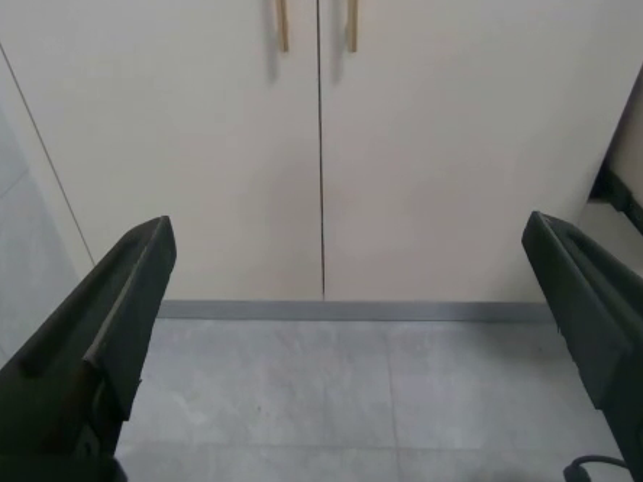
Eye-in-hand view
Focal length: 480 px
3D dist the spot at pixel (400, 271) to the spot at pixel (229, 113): 15 inches
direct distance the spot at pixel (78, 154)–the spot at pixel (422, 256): 21 inches
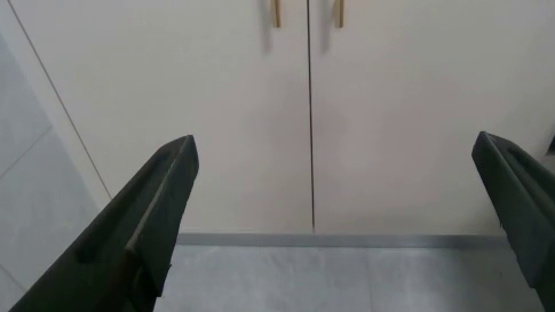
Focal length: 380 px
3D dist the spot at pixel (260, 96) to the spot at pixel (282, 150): 4 inches
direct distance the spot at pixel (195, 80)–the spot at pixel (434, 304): 25 inches
